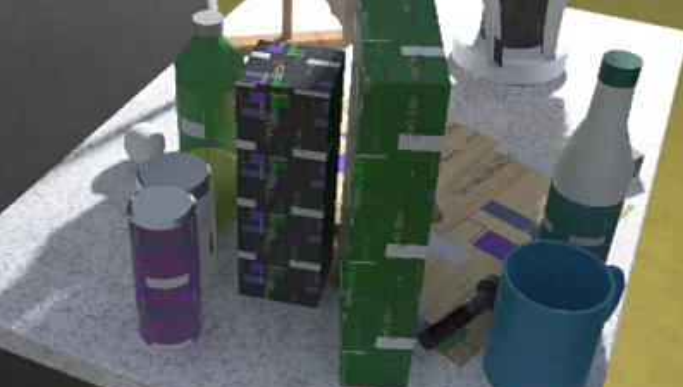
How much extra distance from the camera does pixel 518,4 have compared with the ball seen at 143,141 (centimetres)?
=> 16.4
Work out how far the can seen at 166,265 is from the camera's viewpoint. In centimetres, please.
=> 70.0
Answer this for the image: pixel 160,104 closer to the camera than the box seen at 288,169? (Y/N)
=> N
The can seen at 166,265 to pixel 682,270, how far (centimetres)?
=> 177.9
